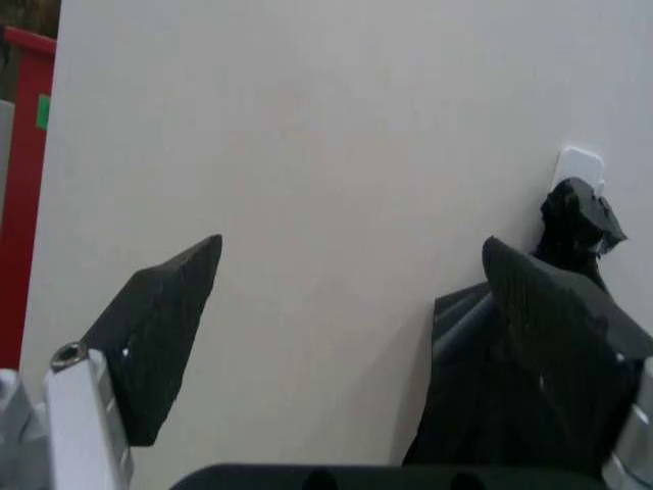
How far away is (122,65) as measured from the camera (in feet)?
1.20

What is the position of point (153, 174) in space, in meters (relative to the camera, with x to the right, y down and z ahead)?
(-0.197, -0.063, 0.379)

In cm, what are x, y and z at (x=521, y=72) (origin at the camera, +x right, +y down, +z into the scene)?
(22.4, -14.7, 36.8)

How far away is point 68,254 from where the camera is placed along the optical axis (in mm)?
389

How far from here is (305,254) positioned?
0.39 m

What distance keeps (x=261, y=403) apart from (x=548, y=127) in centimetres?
42.0

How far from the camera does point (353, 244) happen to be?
15.28 inches

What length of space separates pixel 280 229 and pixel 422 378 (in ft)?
0.73

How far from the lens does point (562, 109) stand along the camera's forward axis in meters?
0.37

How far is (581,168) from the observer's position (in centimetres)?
37.5

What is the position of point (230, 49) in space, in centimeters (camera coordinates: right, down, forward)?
(-10.4, -16.5, 36.3)

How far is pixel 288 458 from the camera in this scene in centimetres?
41.7

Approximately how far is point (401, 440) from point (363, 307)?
0.14 m

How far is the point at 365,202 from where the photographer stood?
1.256 feet

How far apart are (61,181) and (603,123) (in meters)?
0.63

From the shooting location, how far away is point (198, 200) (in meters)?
0.38

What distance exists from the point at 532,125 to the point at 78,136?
0.52 meters

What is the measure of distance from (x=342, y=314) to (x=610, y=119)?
352 mm
